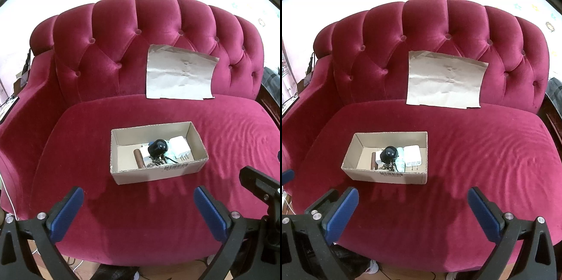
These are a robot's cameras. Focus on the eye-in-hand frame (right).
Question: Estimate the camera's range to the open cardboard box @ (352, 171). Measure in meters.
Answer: About 0.288 m

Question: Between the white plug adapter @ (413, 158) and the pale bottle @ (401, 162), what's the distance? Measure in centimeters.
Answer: About 3.5 cm

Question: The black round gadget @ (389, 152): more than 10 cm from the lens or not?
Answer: Yes

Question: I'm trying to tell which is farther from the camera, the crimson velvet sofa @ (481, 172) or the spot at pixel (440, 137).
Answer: The spot at pixel (440, 137)

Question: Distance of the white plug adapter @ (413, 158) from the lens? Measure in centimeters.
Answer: About 33.6 cm

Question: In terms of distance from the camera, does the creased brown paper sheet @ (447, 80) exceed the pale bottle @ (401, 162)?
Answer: Yes

